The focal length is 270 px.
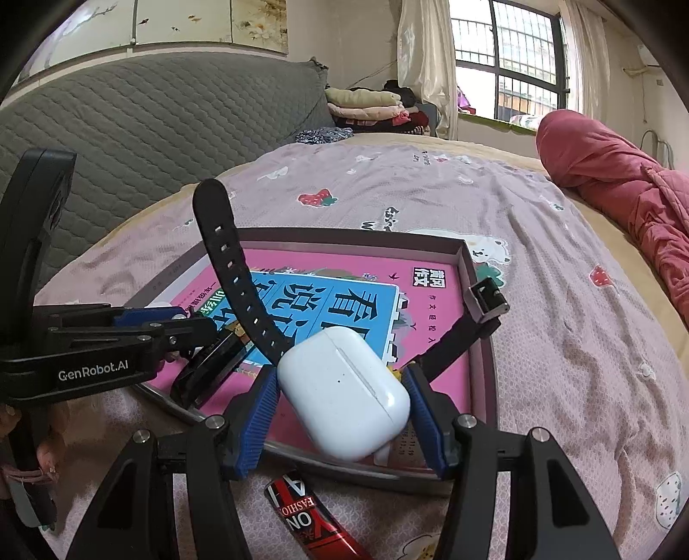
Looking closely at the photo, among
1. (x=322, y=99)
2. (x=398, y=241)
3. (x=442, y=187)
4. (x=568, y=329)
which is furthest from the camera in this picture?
(x=322, y=99)

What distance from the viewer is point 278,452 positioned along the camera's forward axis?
99mm

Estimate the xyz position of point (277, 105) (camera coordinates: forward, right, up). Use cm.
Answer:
(101.0, -31.9, 96.2)

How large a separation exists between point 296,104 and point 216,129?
2.060ft

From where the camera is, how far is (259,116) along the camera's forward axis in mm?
928

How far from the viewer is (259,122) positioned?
3.084ft

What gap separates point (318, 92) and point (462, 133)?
1.587 meters

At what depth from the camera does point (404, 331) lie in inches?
7.61

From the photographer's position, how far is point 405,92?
1792 millimetres

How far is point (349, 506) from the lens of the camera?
0.103m

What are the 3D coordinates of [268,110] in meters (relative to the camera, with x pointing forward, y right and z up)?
(0.969, -0.345, 0.896)

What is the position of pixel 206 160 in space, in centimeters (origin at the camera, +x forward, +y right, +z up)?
(74.7, -47.8, 49.5)

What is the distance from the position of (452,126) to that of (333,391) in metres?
2.744

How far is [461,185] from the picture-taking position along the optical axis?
47.0 cm

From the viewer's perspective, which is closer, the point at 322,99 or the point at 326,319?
the point at 326,319

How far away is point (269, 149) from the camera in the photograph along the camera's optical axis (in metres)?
1.032

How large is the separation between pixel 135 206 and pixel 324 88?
149.5 centimetres

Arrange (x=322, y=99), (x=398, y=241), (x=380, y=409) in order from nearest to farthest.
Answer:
1. (x=380, y=409)
2. (x=398, y=241)
3. (x=322, y=99)

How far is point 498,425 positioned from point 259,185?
0.615 meters

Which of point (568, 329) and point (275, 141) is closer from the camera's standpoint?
point (568, 329)

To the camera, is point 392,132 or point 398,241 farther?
point 392,132

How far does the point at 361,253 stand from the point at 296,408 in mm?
211

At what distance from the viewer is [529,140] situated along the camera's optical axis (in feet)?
5.907
